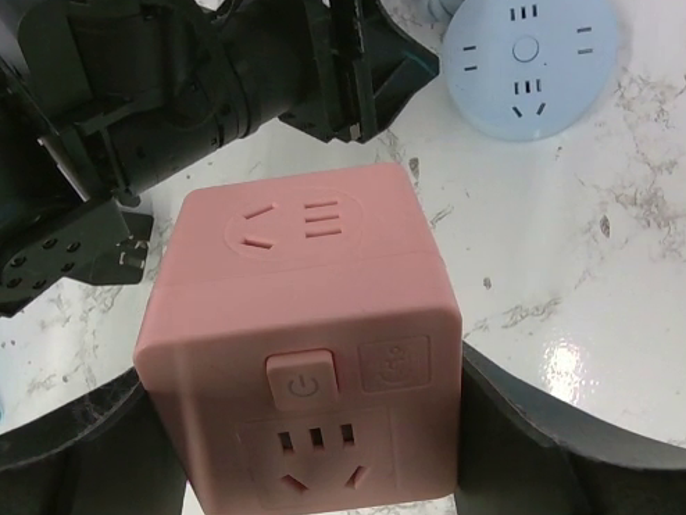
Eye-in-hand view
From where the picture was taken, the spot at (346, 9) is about 10.4 inches away.
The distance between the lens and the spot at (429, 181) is 15.0 inches.
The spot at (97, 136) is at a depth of 8.8 inches.
